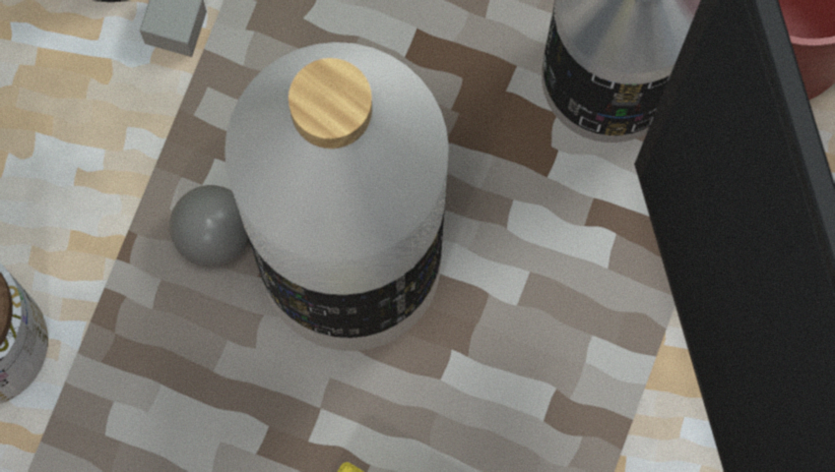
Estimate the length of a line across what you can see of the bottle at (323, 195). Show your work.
Actual span ~ 8.7 cm
Edges: (232, 189), (444, 203)
Span in pixels = sqrt((444 - 232)**2 + (203 - 189)**2) = 212 px
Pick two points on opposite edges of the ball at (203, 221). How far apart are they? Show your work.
Actual span ~ 3.9 cm
Edges: (193, 189), (218, 266)
Span in pixels = sqrt((218 - 193)**2 + (266 - 189)**2) = 81 px
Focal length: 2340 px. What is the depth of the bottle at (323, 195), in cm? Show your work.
Depth = focal length * actual span / span in pixels = 2340 * 8.7 / 212 = 96.0 cm
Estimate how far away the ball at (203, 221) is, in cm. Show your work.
Depth = focal length * actual span / span in pixels = 2340 * 3.9 / 81 = 112.7 cm
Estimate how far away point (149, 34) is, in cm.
115.2
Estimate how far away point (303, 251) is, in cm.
91.1
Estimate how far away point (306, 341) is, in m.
1.140
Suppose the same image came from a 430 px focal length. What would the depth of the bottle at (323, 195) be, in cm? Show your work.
Depth = focal length * actual span / span in pixels = 430 * 8.7 / 212 = 17.6 cm
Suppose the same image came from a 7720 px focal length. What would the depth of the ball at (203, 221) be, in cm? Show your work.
Depth = focal length * actual span / span in pixels = 7720 * 3.9 / 81 = 371.7 cm
